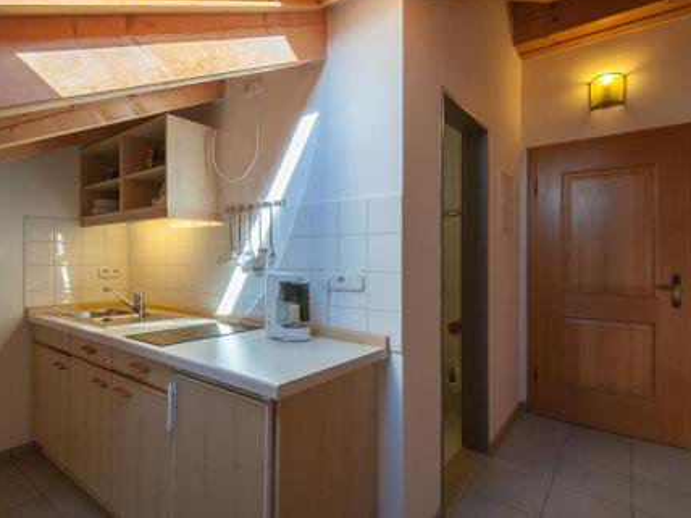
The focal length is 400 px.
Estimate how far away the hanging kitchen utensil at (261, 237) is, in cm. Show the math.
Edges: (264, 204), (259, 273)
Physical span ≈ 36.1 cm
Apparent span = √((264 - 259)² + (273 - 204)²) = 69 px
Distance = focal length · physical span / apparent span = 400 · 36.1 / 69 = 209.3 cm
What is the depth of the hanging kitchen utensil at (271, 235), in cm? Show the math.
Edges: (271, 205), (272, 266)
Physical span ≈ 31.0 cm
Apparent span = √((272 - 271)² + (266 - 205)²) = 61 px
Distance = focal length · physical span / apparent span = 400 · 31.0 / 61 = 203.3 cm
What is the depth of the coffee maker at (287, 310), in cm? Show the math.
Edges: (287, 272), (287, 341)
Physical span ≈ 30.1 cm
Apparent span = 341 - 272 = 69 px
Distance = focal length · physical span / apparent span = 400 · 30.1 / 69 = 174.5 cm
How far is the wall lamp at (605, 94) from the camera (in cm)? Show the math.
Edges: (607, 72), (607, 108)
Physical span ≈ 23.6 cm
Apparent span = 108 - 72 = 36 px
Distance = focal length · physical span / apparent span = 400 · 23.6 / 36 = 262.2 cm
